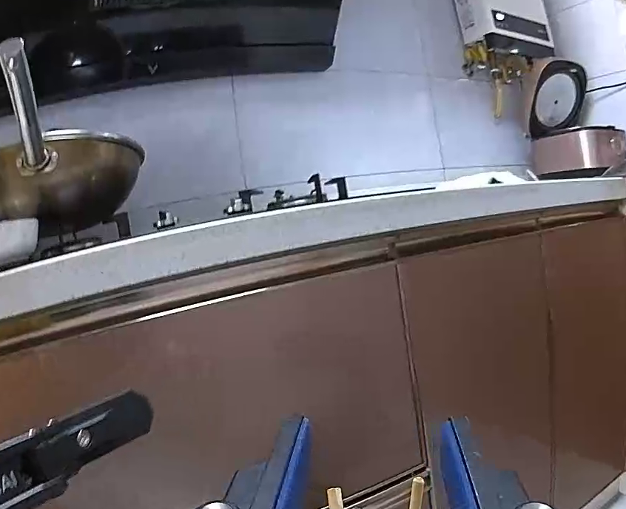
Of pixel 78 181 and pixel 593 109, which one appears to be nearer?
pixel 78 181

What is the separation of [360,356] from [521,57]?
1.29m

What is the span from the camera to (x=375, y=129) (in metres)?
1.22

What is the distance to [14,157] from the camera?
0.51 meters

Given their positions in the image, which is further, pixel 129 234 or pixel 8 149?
pixel 129 234

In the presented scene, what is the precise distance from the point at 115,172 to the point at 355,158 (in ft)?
2.28

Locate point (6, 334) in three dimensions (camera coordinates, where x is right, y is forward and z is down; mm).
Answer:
(-320, 389, 69)

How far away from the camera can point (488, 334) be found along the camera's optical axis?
2.085ft

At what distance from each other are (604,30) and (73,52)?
1589 millimetres

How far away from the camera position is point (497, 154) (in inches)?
54.43

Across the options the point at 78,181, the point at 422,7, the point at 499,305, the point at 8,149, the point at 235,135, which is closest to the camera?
the point at 8,149

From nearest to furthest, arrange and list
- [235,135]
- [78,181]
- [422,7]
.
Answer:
1. [78,181]
2. [235,135]
3. [422,7]

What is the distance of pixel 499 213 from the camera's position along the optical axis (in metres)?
0.63

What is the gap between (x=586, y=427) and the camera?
0.76 m

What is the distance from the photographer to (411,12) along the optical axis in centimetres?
126.9

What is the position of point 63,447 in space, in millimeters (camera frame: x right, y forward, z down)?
(-85, 124, 59)

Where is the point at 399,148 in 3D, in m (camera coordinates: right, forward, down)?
(0.237, 1.244, -0.301)

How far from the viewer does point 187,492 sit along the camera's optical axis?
0.46 metres

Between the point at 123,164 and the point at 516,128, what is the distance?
1271 mm

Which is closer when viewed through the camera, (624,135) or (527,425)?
(527,425)

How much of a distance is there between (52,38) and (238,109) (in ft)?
1.61

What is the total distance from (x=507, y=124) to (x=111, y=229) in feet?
4.12

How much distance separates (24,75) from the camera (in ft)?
1.25
